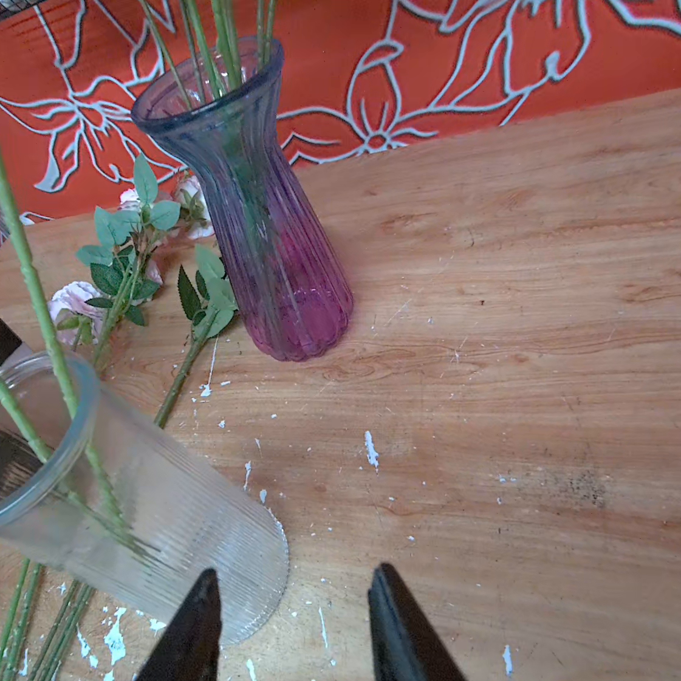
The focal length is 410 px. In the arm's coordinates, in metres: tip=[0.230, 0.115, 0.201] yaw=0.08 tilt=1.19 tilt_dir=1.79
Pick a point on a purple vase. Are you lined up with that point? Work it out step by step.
Purple vase: pixel (285, 274)
Spot straight below the gripper: (403, 663)
Error right in the image ≈ -0.041 m
Error up in the image ≈ 0.230 m
Image right, in the arm's axes = (cos(yaw), sin(yaw)) = (cos(0.08), sin(0.08)) = (0.997, 0.080)
Image up, in the arm's axes = (-sin(yaw), cos(yaw)) = (-0.080, 0.997)
Move = error right × image right + error up × image up = -0.041 × (0.997, 0.080) + 0.230 × (-0.080, 0.997) = (-0.059, 0.226) m
Target = tip + move = (0.230, 0.115) + (-0.059, 0.226) = (0.171, 0.341) m
Length of the move = √((-0.059)² + 0.226²) = 0.234 m
Lined up (within 0.02 m)? 0.234 ≥ 0.02, so no
